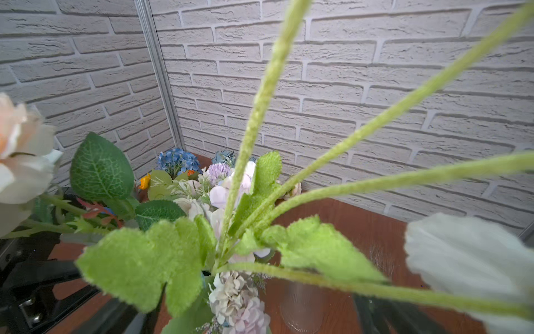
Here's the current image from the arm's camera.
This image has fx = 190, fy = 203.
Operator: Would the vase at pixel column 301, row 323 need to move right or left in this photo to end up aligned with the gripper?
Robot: Left
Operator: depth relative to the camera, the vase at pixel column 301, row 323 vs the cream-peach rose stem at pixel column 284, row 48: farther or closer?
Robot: Farther
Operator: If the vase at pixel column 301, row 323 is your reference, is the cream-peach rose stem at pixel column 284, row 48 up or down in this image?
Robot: Up
